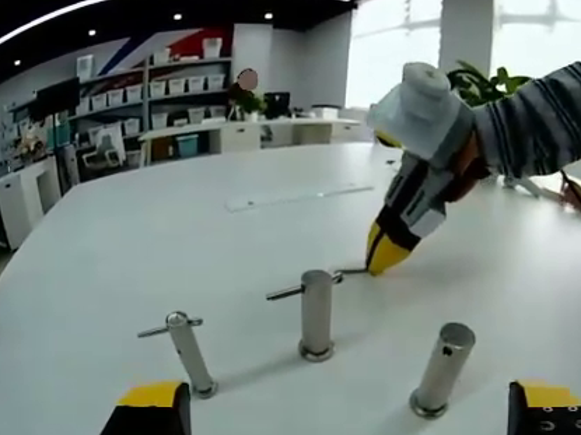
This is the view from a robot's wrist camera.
<question>Which one's further back, pixel column 270, row 259 or pixel column 247, row 107?</question>
<answer>From the camera's viewpoint, the farther of pixel column 270, row 259 and pixel column 247, row 107 is pixel column 247, row 107.</answer>
<question>Would you say pixel column 445, row 28 or pixel column 230, row 267 is farther from the camera?</question>
<answer>Of the two, pixel column 445, row 28 and pixel column 230, row 267, the farther is pixel column 445, row 28.</answer>
<question>how far away is pixel column 129, row 77 from the camera in this shot
(Unit: cm)</question>
<answer>Relative to the camera, pixel column 129, row 77 sits at a depth of 411.5cm.</answer>
<question>Tell me the distance between the camera and pixel column 555, row 238. (Unit: cm)</question>
<answer>The distance from the camera to pixel column 555, row 238 comes out to 37.5cm.</answer>
<question>Find the depth of pixel column 216, row 174. (Unit: cm)</question>
<answer>In camera coordinates, pixel column 216, row 174 has a depth of 74.3cm.</answer>
<question>Pixel column 247, row 107 is how far from pixel column 270, row 259 in cm?</question>
<answer>Going straight from pixel column 270, row 259 to pixel column 247, row 107 covers 318.8cm.</answer>
